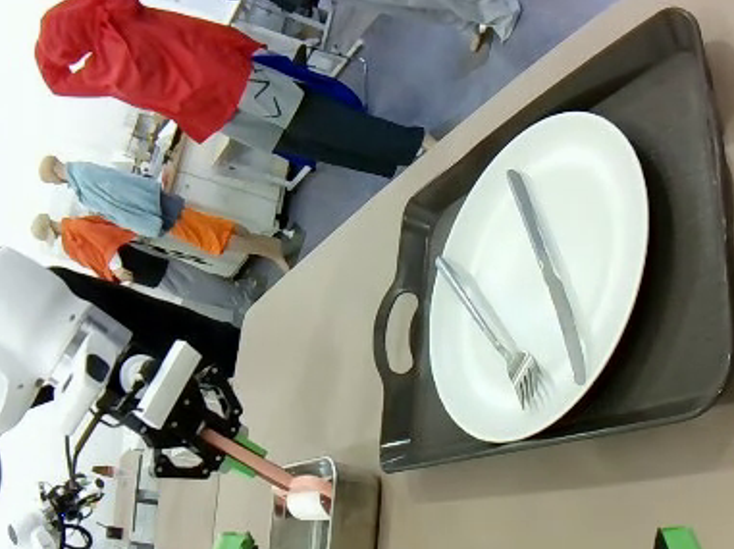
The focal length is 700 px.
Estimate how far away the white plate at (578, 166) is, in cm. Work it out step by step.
Real size ≈ 25.6 cm
Opposite edges: (484, 440), (592, 114)
Size in pixels = √((592 - 484)² + (440 - 114)²) = 343 px
Depth = focal length · real size / size in pixels = 700 · 25.6 / 343 = 52.2 cm
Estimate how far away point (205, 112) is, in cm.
212.5
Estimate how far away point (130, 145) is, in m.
4.813
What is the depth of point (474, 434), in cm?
52.7
